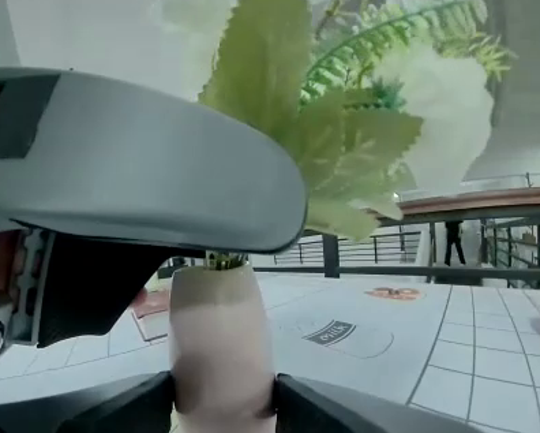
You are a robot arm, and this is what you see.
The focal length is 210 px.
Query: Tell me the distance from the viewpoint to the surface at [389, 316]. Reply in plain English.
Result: I'd estimate 306 millimetres.
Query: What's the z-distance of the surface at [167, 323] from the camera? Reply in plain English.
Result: Roughly 280 millimetres.
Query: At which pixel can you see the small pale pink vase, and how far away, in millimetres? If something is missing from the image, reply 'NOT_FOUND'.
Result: [222, 366], 55 millimetres
